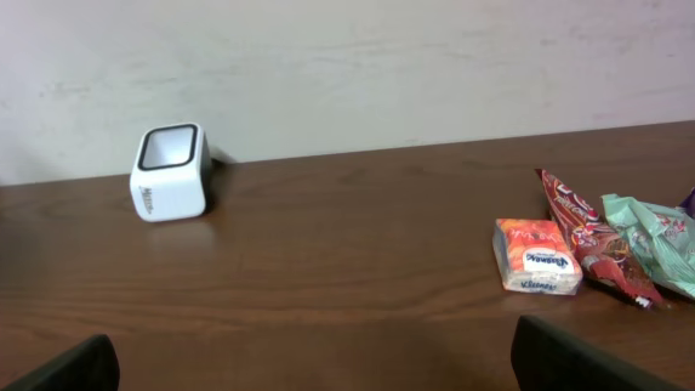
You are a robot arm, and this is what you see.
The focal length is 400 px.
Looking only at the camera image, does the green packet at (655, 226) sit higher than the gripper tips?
Yes.
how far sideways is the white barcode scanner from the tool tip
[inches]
6.5 to the left
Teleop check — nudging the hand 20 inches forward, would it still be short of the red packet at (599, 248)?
No.
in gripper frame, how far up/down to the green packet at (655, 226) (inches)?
2.5 down
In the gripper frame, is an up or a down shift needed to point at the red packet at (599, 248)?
down
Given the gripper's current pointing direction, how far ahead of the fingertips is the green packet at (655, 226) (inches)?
8.2
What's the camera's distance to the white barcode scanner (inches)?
19.5
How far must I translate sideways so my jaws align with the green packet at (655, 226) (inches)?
11.0 to the right
